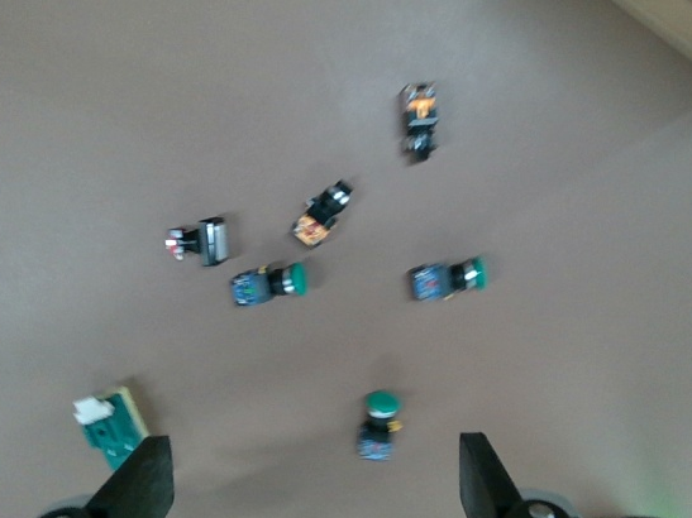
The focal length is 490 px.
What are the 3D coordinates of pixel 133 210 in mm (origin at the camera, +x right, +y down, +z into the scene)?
(-238, -55, 548)

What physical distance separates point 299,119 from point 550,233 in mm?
311

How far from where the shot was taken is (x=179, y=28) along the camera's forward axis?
513 mm

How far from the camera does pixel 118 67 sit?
0.52 meters

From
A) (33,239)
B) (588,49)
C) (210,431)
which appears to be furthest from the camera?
(210,431)

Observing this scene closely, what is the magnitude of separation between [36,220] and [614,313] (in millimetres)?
678

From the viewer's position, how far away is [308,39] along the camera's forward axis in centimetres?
51.5

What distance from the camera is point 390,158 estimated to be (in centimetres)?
53.9

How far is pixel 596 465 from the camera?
616 mm

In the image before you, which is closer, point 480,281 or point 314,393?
point 480,281

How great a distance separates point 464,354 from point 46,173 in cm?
52.0

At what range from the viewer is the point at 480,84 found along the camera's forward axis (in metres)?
0.53

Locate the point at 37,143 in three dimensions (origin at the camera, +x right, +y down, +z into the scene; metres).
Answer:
(-0.337, -0.127, 0.534)

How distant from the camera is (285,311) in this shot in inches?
22.51

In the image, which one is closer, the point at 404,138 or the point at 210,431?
the point at 404,138

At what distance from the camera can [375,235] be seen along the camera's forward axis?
55.6cm

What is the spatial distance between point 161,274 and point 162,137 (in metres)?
0.15
